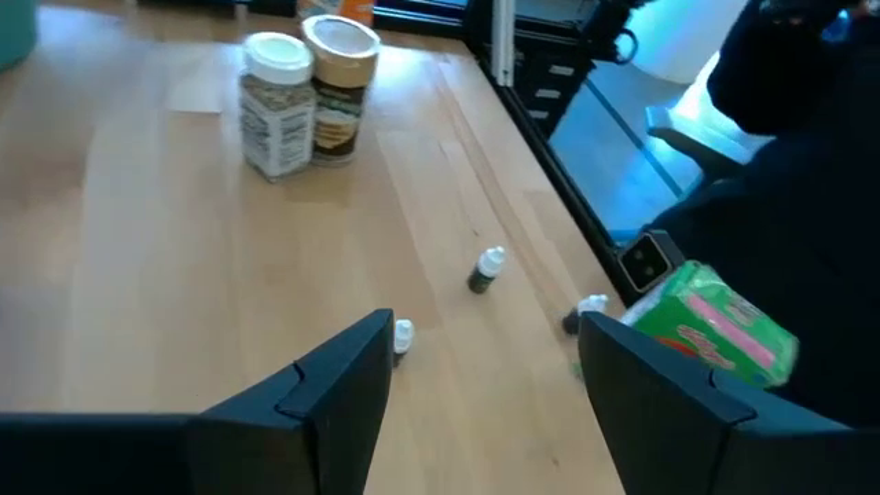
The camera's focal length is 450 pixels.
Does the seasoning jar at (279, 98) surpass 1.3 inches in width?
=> yep
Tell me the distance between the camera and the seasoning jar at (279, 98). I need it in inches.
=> 12.5 inches
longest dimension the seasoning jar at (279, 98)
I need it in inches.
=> 4.3 inches
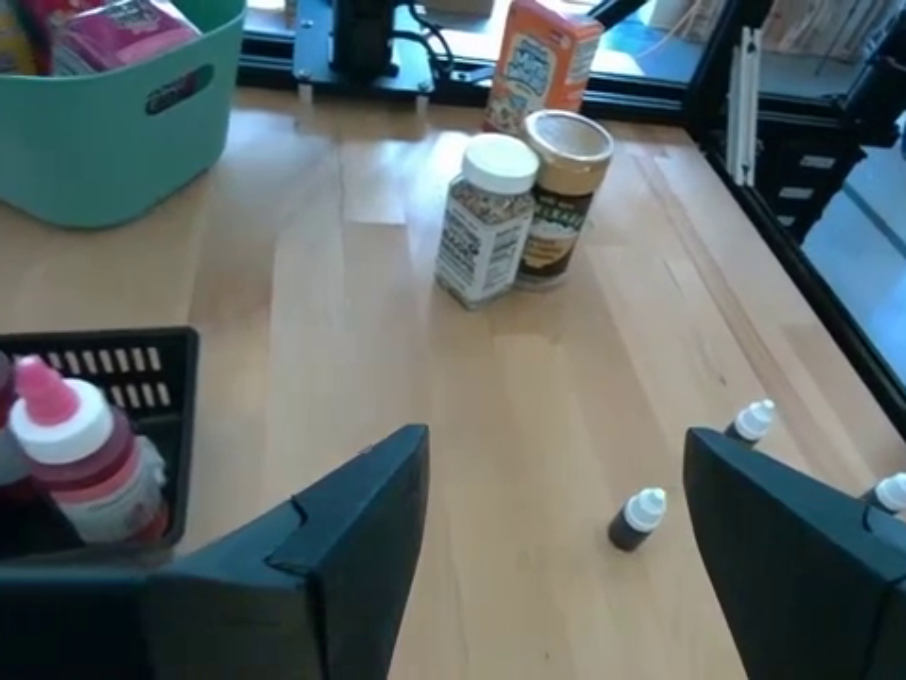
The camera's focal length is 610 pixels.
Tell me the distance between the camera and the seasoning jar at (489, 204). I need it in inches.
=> 14.3 inches
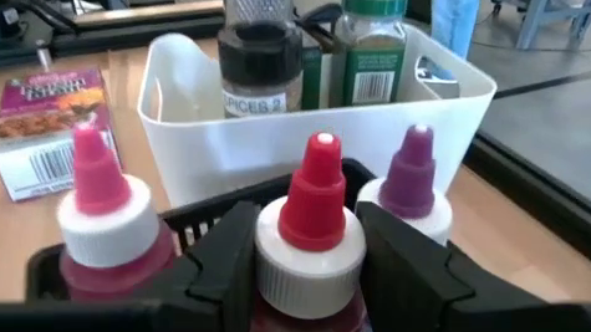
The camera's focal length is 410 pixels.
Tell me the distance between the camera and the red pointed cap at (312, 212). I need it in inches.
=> 3.3 inches
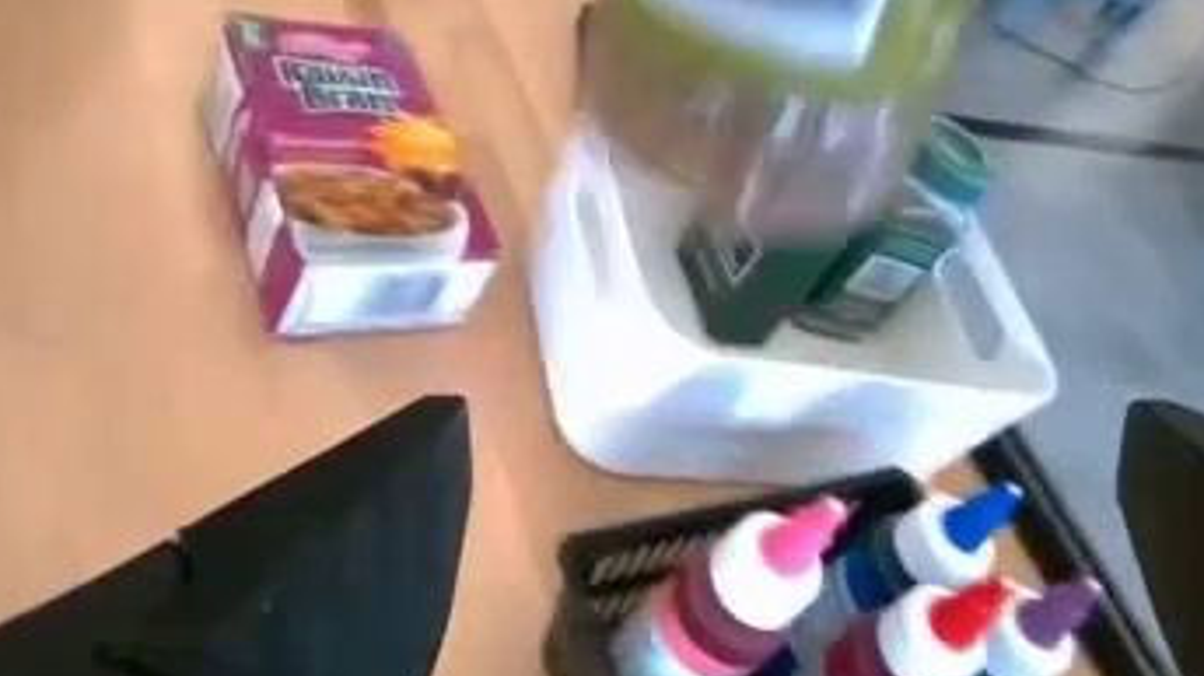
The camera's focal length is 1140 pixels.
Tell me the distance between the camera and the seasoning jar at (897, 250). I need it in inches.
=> 19.4 inches
